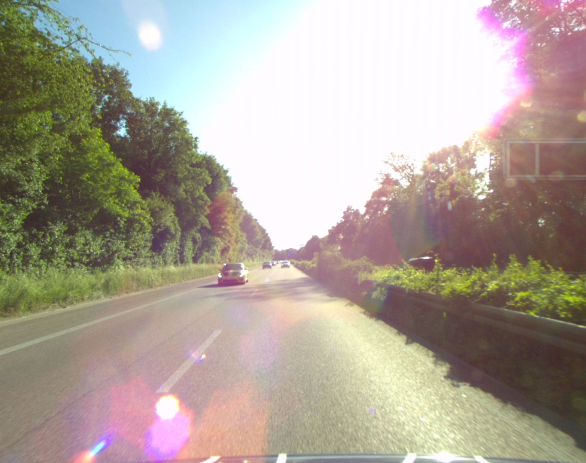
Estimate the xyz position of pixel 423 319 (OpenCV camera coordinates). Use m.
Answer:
(2.80, 1.92, 8.14)

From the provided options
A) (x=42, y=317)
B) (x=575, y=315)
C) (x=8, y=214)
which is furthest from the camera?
(x=8, y=214)

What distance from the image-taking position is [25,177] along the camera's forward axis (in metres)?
17.2

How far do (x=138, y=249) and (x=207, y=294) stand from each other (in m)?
13.1

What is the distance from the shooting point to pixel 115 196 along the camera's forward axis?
22879 millimetres

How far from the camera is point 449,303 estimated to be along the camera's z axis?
6.63m

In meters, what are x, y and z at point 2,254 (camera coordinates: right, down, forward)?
(-12.18, 1.00, 15.61)

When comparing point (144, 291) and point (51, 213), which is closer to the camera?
point (51, 213)

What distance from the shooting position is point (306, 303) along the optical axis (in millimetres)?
14098

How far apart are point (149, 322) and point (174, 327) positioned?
139cm

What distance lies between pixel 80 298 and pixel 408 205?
195 feet

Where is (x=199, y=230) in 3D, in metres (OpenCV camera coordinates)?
(-12.37, -0.02, 49.60)

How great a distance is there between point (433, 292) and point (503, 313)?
2.14 meters

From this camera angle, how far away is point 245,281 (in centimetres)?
2525

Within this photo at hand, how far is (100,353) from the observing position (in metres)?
7.02

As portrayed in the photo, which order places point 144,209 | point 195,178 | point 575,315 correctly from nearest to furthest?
point 575,315
point 144,209
point 195,178

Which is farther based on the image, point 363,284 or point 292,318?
point 363,284

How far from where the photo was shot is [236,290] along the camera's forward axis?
68.4ft

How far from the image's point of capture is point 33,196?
58.1 feet

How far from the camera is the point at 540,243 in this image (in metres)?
30.9

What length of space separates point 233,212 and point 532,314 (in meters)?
61.6

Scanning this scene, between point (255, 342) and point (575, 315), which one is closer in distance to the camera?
point (575, 315)

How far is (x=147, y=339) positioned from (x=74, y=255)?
15.8 m
